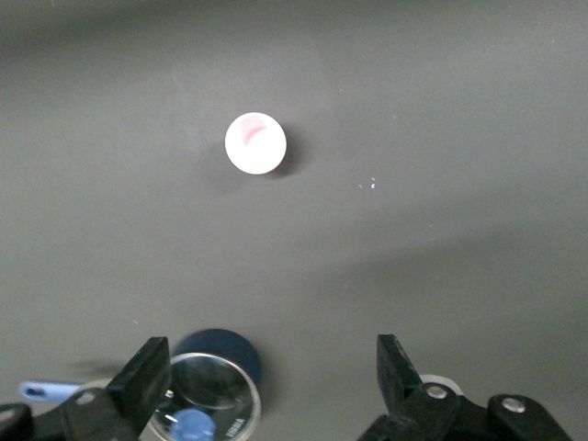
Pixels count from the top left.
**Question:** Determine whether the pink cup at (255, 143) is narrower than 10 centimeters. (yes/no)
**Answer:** Yes.

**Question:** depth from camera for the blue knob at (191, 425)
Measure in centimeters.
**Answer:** Depth: 52.3 centimeters.

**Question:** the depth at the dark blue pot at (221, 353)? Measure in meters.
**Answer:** The depth is 0.524 meters.

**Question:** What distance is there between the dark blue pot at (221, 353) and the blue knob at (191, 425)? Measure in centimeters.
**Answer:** About 11.7 centimeters.

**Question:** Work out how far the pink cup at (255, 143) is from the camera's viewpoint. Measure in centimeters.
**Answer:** The pink cup at (255, 143) sits about 48.3 centimeters away.

